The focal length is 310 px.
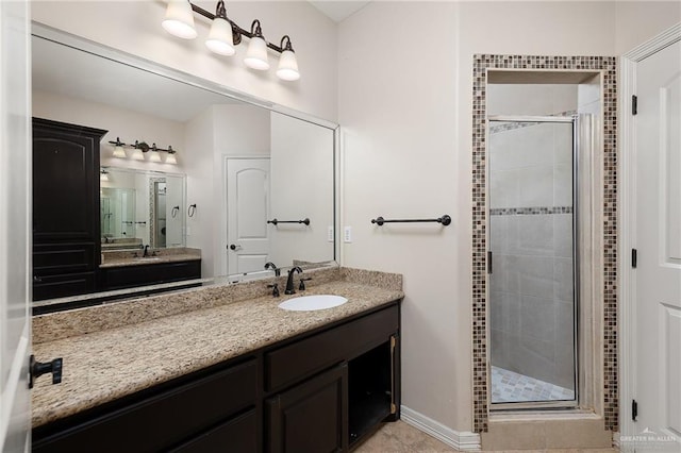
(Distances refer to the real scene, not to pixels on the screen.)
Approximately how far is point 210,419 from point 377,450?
3.70 ft

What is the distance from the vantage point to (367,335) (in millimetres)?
1735

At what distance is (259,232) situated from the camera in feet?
6.36

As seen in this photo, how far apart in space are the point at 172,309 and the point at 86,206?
1.85 feet

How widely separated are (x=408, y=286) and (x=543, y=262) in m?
1.12

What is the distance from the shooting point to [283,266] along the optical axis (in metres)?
2.06

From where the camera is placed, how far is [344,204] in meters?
2.33

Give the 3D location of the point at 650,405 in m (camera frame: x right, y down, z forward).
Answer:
(1.58, 0.91, 1.59)

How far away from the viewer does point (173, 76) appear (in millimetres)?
1491

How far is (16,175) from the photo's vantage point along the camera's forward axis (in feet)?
1.81

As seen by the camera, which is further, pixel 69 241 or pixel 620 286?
pixel 620 286

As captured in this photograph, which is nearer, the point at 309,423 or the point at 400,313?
the point at 309,423

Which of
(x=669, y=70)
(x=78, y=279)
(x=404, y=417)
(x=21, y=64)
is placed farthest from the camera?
(x=404, y=417)

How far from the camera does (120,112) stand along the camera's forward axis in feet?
4.43

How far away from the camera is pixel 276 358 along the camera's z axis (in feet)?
4.11

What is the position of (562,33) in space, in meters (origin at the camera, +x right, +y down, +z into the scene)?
(1.24, -1.08, 1.75)

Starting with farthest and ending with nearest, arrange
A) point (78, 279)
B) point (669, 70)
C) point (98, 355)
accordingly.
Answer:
point (669, 70) → point (78, 279) → point (98, 355)

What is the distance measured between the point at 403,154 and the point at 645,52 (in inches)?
51.3

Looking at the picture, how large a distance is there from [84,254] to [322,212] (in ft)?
4.63

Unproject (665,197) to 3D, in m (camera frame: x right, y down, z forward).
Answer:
(1.60, -0.14, 1.54)

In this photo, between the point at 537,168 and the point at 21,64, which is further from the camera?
the point at 537,168

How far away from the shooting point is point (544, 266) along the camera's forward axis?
7.54ft

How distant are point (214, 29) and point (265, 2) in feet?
1.75
